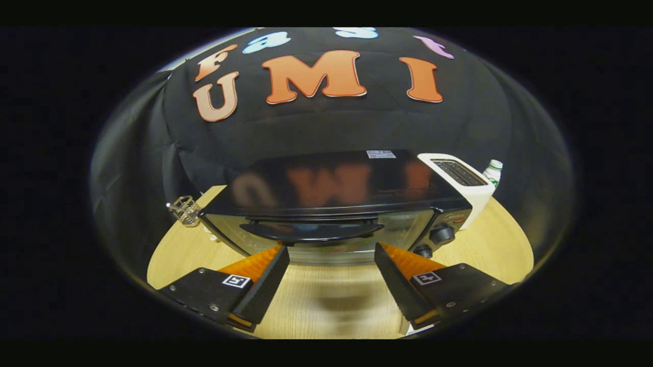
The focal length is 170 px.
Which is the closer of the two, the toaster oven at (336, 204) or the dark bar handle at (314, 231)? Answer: The dark bar handle.
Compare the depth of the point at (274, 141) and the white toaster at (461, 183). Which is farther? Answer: The point at (274, 141).
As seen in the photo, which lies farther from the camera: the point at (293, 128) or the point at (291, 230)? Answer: The point at (293, 128).
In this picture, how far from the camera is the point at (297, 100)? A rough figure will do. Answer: Around 45 cm.
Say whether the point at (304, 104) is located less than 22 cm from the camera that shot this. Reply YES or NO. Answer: NO.
